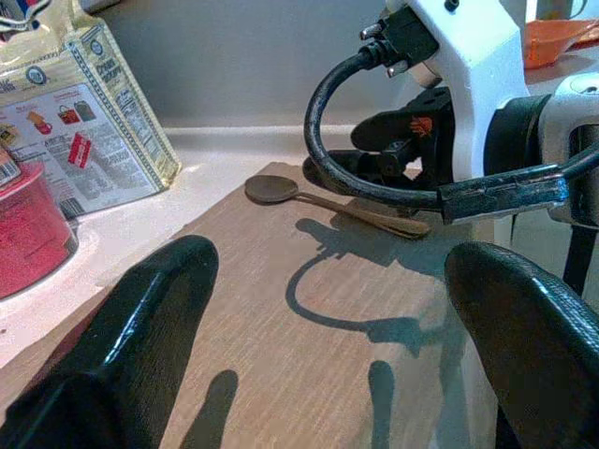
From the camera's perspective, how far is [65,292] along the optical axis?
31.8 cm

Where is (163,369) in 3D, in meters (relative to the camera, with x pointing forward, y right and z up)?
(0.072, -0.027, -0.029)

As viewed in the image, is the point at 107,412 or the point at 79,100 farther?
the point at 79,100

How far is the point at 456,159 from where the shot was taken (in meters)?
0.157

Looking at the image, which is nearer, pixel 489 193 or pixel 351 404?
pixel 489 193

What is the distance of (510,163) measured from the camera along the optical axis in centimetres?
14.8

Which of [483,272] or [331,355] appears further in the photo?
[331,355]

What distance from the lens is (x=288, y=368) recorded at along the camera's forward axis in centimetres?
19.9

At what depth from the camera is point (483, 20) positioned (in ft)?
0.476

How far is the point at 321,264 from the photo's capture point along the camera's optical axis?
0.262 m

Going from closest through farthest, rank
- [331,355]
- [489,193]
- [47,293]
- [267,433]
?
[489,193] < [267,433] < [331,355] < [47,293]

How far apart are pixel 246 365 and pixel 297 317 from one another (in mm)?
40

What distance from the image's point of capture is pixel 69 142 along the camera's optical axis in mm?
394

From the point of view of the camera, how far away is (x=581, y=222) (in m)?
0.140

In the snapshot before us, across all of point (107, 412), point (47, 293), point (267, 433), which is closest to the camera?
point (107, 412)

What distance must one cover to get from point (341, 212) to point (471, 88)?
0.565 feet

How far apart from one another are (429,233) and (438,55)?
0.143m

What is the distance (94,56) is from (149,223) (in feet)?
0.560

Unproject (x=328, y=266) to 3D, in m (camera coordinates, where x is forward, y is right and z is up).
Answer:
(0.259, 0.016, -0.031)

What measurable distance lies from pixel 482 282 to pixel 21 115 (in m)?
0.445

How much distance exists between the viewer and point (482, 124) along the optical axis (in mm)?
150

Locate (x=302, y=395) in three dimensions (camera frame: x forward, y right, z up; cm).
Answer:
(18.4, -0.1, -8.6)

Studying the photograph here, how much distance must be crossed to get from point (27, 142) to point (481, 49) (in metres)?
0.435
